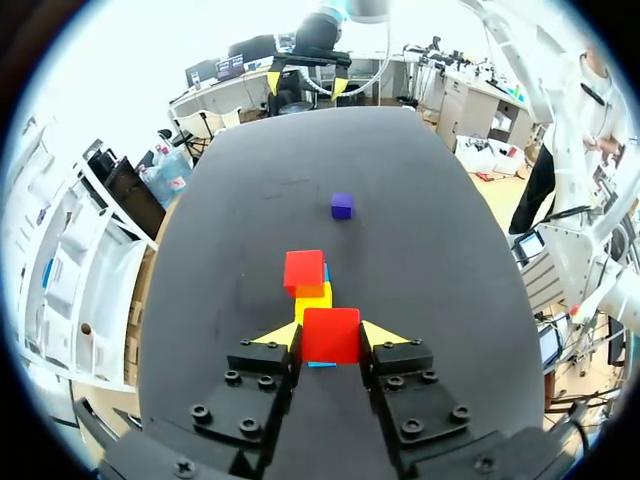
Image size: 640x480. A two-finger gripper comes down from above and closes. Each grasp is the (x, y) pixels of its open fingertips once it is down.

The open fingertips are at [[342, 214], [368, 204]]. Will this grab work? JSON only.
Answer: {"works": false, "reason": "finger_hits_object"}

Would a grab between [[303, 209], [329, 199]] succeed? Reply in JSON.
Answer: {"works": false, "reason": "misses"}

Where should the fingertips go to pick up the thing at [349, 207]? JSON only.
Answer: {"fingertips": [[326, 208], [358, 210]]}

